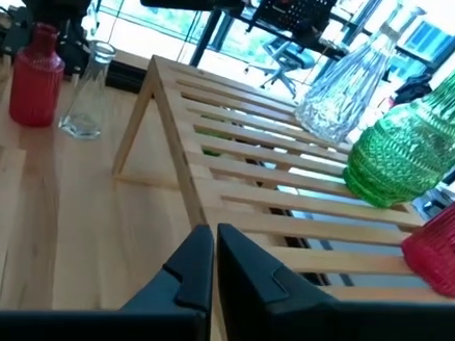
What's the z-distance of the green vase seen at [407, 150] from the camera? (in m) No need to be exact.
0.26
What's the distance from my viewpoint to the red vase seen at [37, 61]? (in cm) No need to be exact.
41
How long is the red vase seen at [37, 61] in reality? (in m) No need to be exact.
0.13
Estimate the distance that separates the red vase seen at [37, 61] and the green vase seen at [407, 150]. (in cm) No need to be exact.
40
